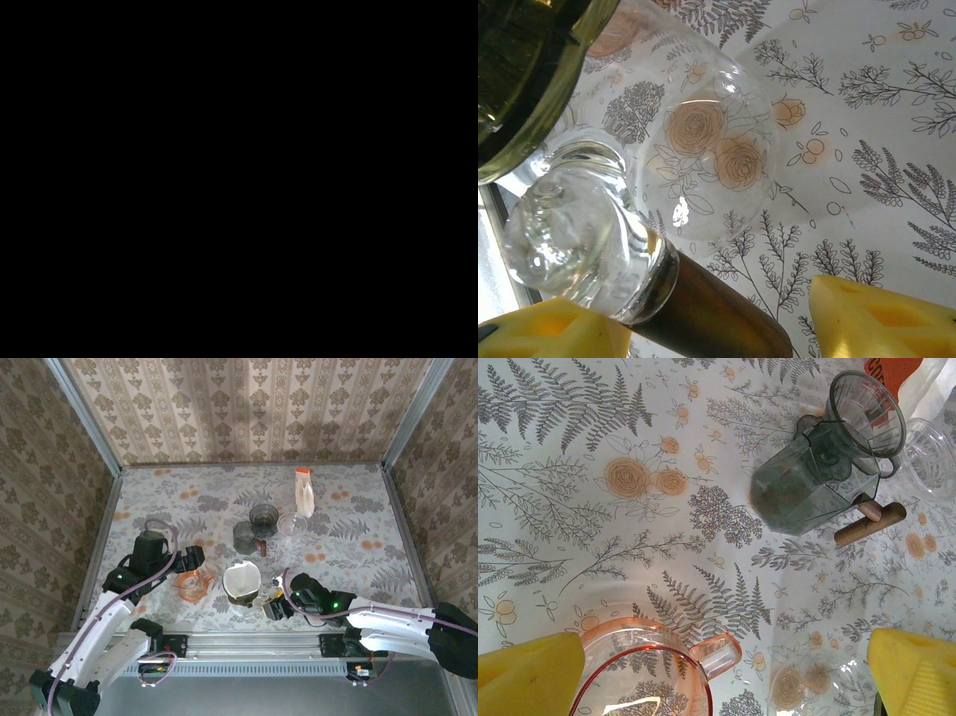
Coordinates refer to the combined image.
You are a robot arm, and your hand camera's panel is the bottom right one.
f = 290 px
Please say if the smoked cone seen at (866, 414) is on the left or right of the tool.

Going by the photo, right.

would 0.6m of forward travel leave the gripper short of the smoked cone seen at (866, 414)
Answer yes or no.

no

